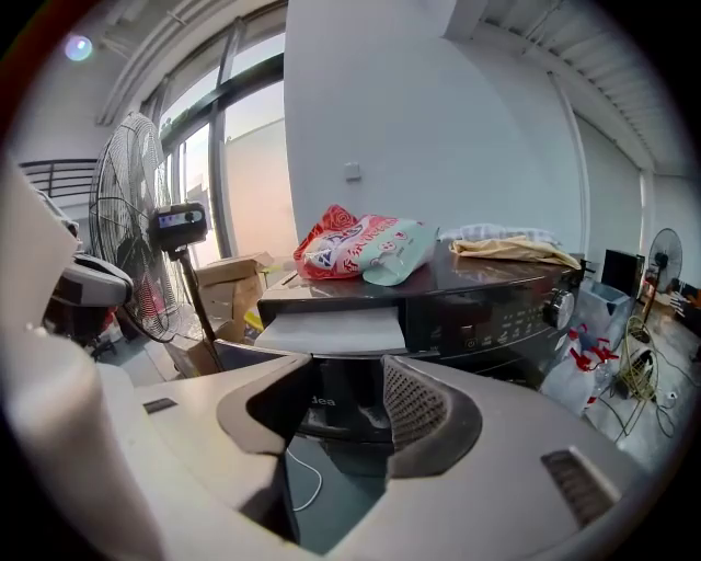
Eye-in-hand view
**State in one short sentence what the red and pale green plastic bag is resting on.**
The bag is on top of the dark washing machine.

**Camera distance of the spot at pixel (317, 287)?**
25.2cm

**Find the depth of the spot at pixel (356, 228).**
35.1cm

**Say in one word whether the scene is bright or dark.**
Bright

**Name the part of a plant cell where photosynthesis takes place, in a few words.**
The chloroplast

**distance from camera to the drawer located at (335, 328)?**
19.6cm

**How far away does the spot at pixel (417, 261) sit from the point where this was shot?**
21.7cm

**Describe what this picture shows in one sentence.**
A wide-angle view past a gripper's two jaws shows a dark washing machine with a detergent bag and folded cloths on top, in a room with fans, cardboard boxes and large windows.

